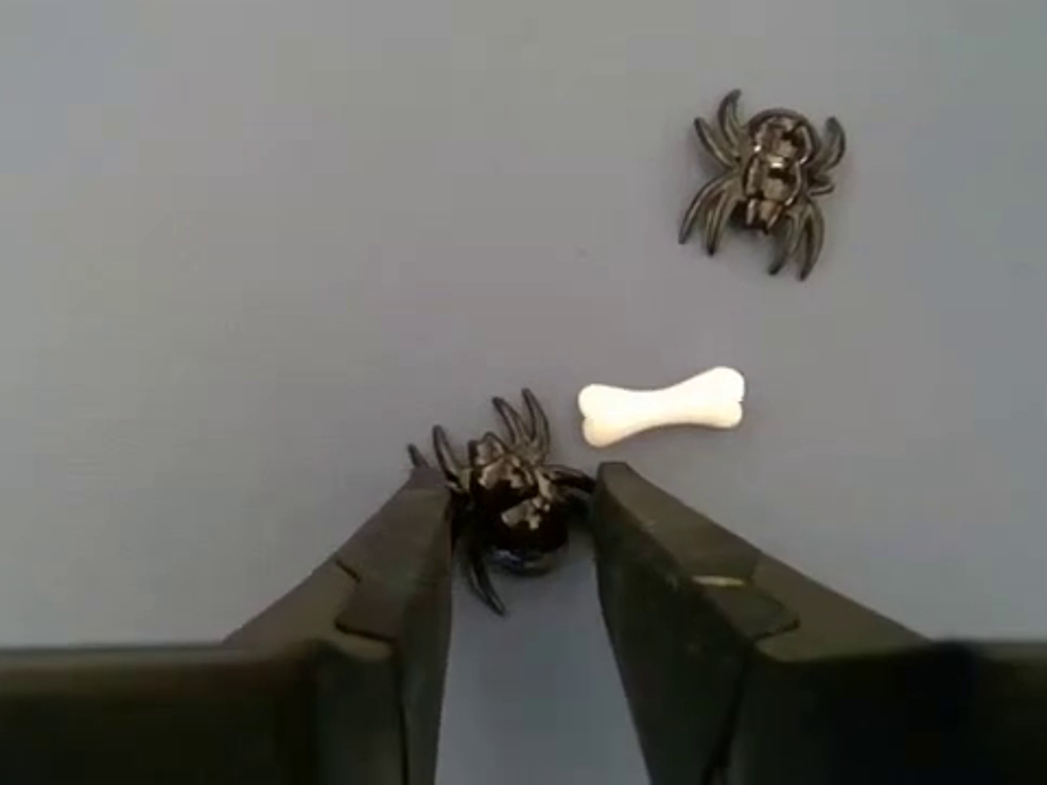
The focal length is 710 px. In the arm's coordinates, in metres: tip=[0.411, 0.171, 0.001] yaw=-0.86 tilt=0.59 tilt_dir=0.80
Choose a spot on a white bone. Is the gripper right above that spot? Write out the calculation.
White bone: at (664, 404)
Going straight down, the gripper lands at: (518, 511)
Offset right in the picture ~ 0.023 m
Offset up in the picture ~ 0.016 m
Picture right, in the arm's axes = (cos(yaw), sin(yaw)) = (cos(-0.86), sin(-0.86)) = (0.652, -0.758)
Picture up, in the arm's axes = (-sin(yaw), cos(yaw)) = (0.758, 0.652)
Move = offset right * picture right + offset up * picture up = 0.023 * (0.652, -0.758) + 0.016 * (0.758, 0.652) = (0.027, -0.007) m
Target = tip + move = (0.411, 0.171) + (0.027, -0.007) = (0.438, 0.164) m
Distance to move = sqrt(0.027**2 + (-0.007)**2) = 0.028 m
Lined up (within 0.02 m)? 0.028 >= 0.02, so no
